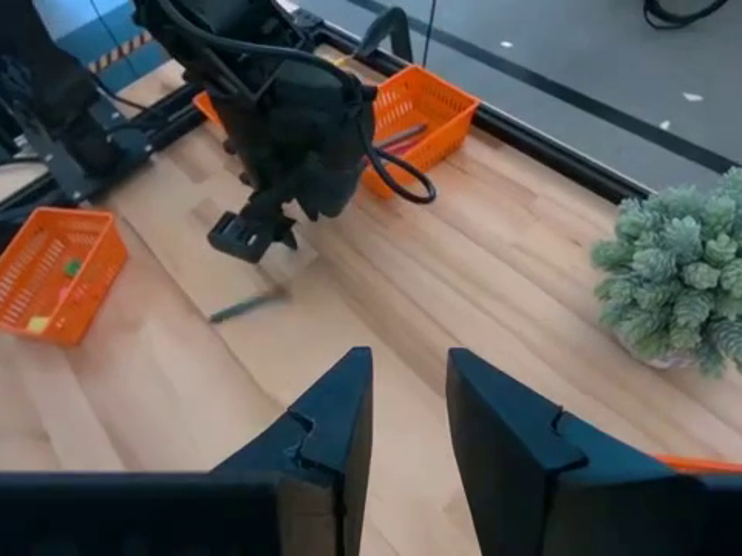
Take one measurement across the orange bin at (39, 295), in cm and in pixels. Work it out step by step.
Actual size ≈ 11.8 cm
Opposite edges: (7, 250), (100, 303)
Size in pixels = √((100 − 7)² + (303 − 250)²) = 107 px
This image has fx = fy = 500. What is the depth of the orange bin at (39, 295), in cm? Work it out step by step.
Distance from the camera = focal length × actual size ÷ size in pixels = 500 × 11.8 ÷ 107 = 55.1 cm
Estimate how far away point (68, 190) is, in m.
0.63
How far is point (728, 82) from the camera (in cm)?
171.5
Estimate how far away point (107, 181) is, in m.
0.64
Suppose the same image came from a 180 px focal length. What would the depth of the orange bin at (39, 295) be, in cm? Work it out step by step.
Distance from the camera = focal length × actual size ÷ size in pixels = 180 × 11.8 ÷ 107 = 19.9 cm
